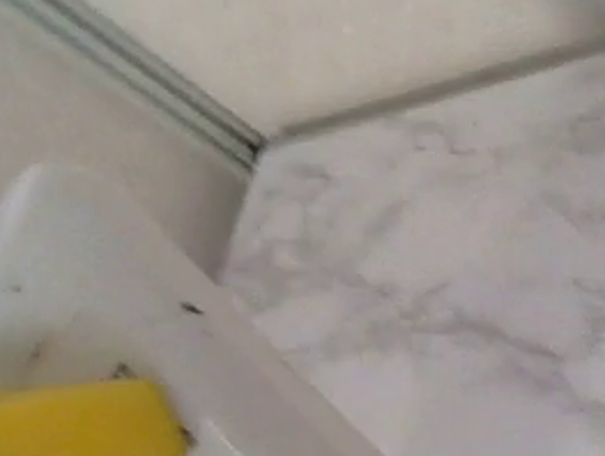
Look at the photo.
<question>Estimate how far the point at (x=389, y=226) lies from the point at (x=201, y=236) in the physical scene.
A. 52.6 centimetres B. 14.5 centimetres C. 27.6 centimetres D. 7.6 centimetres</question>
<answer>C</answer>
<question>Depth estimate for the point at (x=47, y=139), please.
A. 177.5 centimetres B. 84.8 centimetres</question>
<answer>B</answer>
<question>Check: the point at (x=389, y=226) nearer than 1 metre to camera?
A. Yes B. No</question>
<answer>A</answer>
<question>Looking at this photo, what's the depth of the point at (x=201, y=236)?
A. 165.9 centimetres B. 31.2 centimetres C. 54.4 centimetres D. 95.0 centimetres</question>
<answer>D</answer>
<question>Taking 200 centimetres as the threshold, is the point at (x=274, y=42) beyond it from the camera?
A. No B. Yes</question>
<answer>A</answer>
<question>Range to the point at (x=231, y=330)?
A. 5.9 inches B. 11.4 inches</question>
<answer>A</answer>
